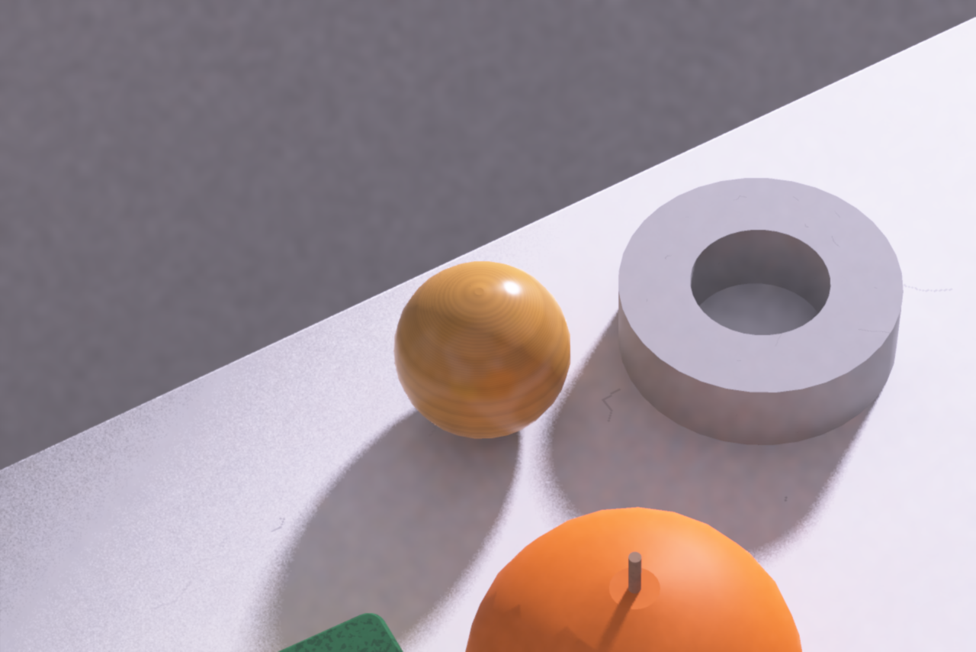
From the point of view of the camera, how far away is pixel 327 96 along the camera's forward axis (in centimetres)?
108.3

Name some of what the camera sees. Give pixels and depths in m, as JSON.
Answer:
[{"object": "ball", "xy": [482, 350], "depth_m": 0.614}]

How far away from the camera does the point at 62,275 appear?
107.2cm

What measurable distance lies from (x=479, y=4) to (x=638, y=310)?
0.470 metres

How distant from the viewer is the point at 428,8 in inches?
42.53

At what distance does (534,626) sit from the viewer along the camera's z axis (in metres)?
0.540

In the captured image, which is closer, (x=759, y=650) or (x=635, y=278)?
(x=759, y=650)

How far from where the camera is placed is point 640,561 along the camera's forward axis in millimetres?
531

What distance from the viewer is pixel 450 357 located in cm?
61.5

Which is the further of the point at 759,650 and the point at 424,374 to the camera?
the point at 424,374

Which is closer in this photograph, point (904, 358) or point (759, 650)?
point (759, 650)

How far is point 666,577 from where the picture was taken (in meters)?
0.541

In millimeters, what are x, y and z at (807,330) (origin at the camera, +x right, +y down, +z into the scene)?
(72, 1, 635)

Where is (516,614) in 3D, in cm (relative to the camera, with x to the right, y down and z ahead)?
(0.6, 5.5, 54.4)

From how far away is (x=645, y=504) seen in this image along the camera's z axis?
0.629 meters

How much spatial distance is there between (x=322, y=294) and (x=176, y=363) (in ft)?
0.221

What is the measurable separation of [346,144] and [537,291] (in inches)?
19.37

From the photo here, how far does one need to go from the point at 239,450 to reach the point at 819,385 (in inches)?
5.19
